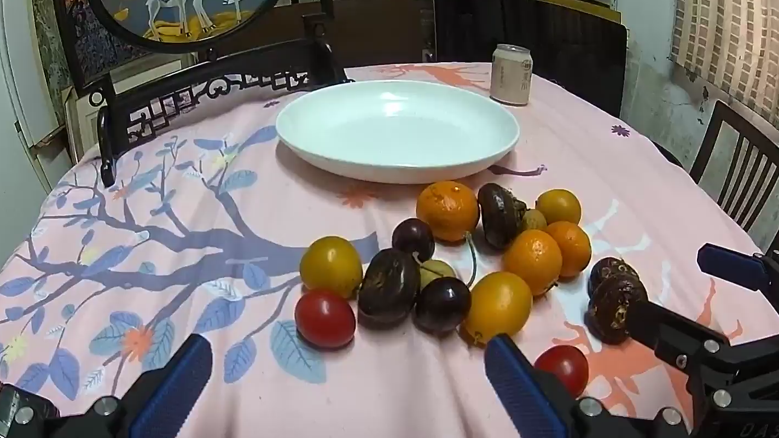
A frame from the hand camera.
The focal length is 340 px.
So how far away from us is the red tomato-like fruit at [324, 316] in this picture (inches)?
6.5 in

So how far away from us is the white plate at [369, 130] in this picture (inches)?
14.3 in

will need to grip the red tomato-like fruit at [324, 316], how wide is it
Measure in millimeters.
31 mm

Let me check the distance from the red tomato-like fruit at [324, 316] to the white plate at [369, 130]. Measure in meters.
0.258 m

